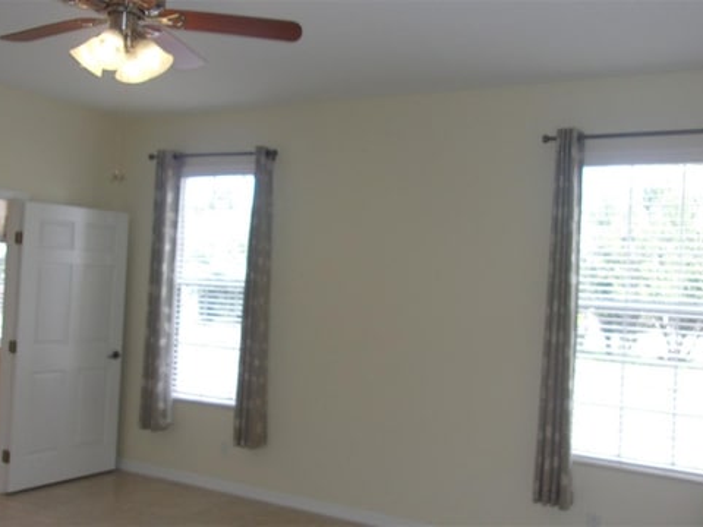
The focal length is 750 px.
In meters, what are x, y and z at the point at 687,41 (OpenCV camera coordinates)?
(1.60, -1.05, 3.58)

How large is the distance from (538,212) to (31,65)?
3.17 meters

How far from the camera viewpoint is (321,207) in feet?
16.7

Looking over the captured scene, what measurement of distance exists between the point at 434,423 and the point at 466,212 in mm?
1316

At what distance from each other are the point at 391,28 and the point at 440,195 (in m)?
1.36

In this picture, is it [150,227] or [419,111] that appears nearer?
[419,111]

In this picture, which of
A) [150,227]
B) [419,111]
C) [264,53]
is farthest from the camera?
[150,227]

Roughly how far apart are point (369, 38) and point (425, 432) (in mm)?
2396

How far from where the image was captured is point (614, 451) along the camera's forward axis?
416 cm

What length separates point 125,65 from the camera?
242cm

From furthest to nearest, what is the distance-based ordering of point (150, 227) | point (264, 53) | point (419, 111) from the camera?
point (150, 227) → point (419, 111) → point (264, 53)

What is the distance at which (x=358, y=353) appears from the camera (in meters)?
4.90

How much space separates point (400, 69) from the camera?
4.22 m

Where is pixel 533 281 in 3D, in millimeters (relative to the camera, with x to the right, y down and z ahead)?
(1063, 107, 4379)

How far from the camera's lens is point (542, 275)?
436 cm

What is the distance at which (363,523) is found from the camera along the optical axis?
4.78 metres

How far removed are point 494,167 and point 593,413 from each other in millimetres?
1535

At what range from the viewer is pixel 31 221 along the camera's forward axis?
511 centimetres

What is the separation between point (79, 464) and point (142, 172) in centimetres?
227

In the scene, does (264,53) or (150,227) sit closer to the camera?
(264,53)

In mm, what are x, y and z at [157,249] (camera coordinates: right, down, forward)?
(-1435, -103, 5503)

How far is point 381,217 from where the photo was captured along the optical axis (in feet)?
15.9

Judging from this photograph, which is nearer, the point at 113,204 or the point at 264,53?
the point at 264,53
